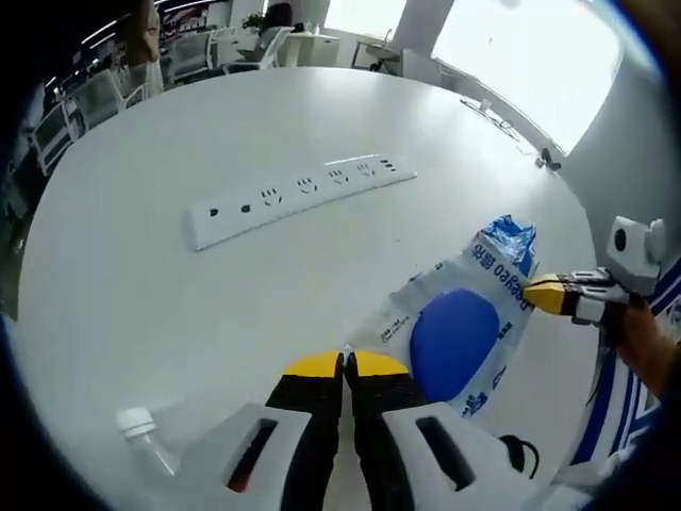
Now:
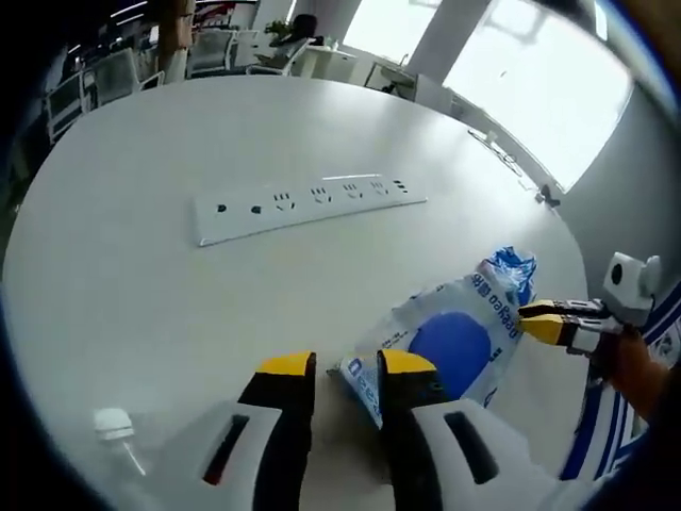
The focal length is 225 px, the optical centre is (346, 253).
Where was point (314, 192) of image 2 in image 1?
[300, 183]
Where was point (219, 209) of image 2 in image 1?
[212, 213]
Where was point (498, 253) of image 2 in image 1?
[495, 223]
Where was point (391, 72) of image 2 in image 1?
[376, 49]
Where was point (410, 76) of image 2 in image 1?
[395, 50]
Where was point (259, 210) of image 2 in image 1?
[248, 208]
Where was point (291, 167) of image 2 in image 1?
[278, 160]
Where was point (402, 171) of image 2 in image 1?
[395, 149]
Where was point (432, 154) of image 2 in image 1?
[424, 128]
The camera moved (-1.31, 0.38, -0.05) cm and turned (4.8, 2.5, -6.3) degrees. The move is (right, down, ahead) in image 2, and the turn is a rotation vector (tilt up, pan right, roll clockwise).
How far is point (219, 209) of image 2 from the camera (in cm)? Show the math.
Match in image 1: (212, 213)
Lens distortion: too large to triangulate
Depth by eye ≈ 17.9 cm
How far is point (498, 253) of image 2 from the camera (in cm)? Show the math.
Match in image 1: (495, 223)
Lens distortion: too large to triangulate
Depth by eye ≈ 29.2 cm
